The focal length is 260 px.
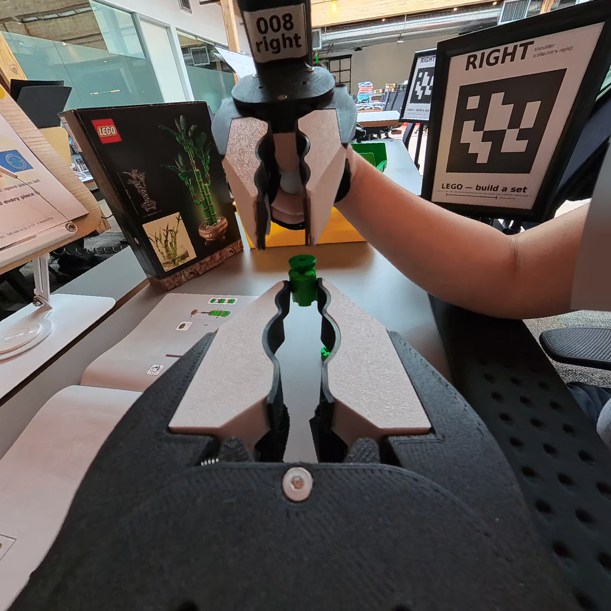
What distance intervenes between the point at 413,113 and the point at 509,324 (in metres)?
1.68

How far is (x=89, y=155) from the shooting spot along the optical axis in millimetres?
338

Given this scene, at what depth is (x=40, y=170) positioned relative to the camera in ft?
1.12

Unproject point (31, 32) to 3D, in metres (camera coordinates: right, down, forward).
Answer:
(-3.469, -3.457, 3.244)

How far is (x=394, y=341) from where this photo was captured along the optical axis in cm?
9.1

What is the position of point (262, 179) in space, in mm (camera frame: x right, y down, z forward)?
(-24, -72, 146)

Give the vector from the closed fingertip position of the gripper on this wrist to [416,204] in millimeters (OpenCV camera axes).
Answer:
(121, -96, 127)

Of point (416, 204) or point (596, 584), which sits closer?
point (596, 584)

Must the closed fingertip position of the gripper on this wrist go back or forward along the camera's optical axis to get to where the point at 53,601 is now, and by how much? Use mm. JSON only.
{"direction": "back", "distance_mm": 114}

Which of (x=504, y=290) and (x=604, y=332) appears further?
(x=604, y=332)

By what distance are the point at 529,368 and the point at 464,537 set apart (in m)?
0.30

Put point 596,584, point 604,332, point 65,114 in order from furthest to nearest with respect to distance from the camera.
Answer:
point 604,332 → point 65,114 → point 596,584

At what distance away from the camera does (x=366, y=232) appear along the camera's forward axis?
0.30 meters

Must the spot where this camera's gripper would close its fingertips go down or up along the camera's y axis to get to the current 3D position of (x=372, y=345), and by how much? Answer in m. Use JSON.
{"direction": "down", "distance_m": 0.028}

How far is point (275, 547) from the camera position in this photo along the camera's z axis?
43mm

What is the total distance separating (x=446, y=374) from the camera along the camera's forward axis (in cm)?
28.6

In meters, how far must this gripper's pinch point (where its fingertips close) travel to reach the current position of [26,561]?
0.29

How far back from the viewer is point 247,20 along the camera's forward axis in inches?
6.46

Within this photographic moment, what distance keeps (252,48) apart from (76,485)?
1.233 feet

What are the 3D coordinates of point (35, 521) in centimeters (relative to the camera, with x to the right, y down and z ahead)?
(-21.6, 17.3, 20.5)

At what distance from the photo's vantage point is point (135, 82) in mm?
4531

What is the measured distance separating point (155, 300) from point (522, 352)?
524 mm

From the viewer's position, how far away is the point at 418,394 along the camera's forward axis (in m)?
0.07

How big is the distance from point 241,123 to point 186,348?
0.913 ft

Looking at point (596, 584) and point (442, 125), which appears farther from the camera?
point (442, 125)

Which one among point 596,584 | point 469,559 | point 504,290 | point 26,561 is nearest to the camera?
point 469,559

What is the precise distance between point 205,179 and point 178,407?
48.0 cm
